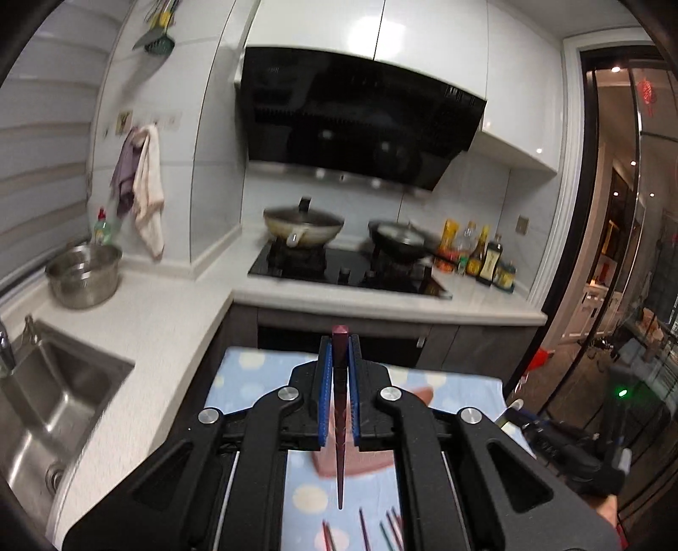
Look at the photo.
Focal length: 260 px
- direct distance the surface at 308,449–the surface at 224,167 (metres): 1.005
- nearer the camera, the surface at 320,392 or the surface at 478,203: surface at 320,392
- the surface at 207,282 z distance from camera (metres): 0.735
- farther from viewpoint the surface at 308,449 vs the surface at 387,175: surface at 387,175
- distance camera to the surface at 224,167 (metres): 0.855
